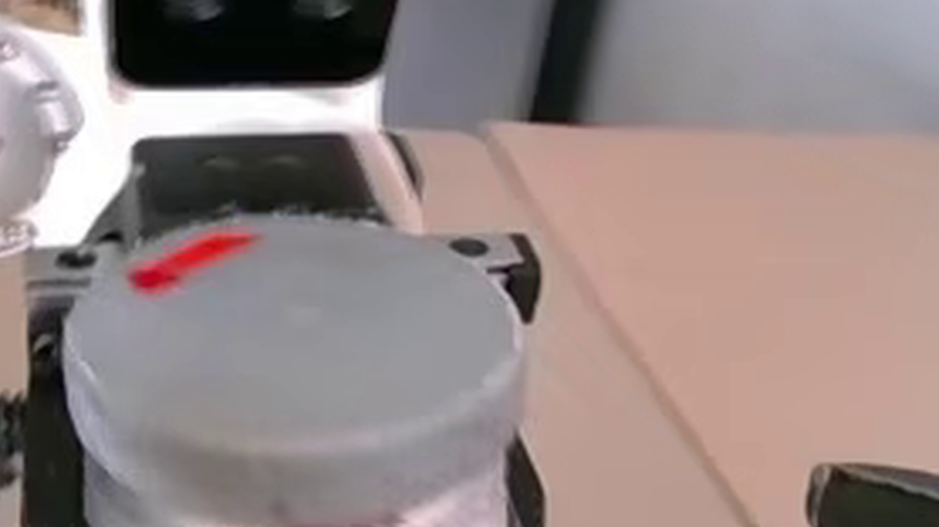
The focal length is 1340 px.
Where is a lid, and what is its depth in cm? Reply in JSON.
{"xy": [275, 369], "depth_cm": 12.8}
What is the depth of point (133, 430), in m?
0.123
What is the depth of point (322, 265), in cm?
14.8
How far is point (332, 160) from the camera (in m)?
0.208
